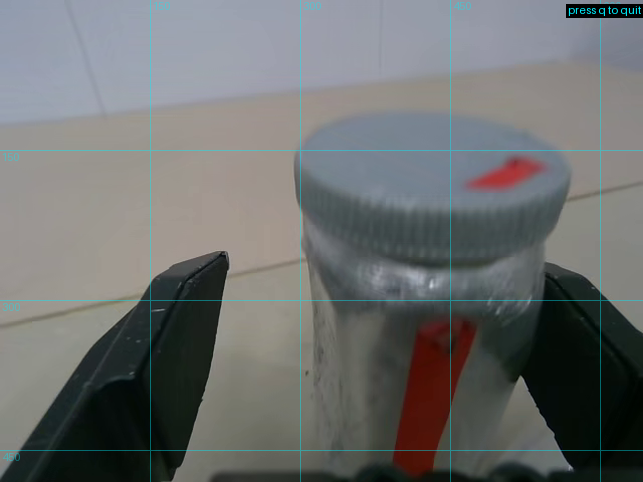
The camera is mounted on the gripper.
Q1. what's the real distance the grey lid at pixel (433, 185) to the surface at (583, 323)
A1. 3.7 cm.

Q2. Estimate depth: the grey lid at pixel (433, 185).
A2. 5.6 cm.

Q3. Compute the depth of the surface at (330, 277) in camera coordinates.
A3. 6.3 cm.

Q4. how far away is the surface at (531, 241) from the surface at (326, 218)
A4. 3.6 cm.

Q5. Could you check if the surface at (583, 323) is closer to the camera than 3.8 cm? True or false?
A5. False.

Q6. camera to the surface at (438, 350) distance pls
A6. 6.1 cm.

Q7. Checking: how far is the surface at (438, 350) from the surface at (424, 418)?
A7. 1.7 cm.

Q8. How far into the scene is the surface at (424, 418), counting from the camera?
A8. 7.0 cm.

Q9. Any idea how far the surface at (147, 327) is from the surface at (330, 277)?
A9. 3.0 cm.

